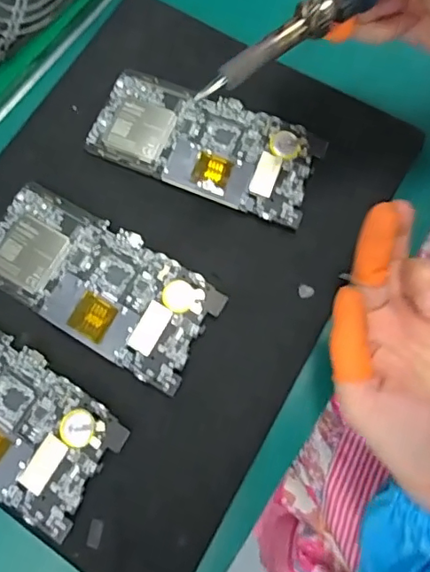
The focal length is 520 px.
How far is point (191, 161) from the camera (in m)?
0.358
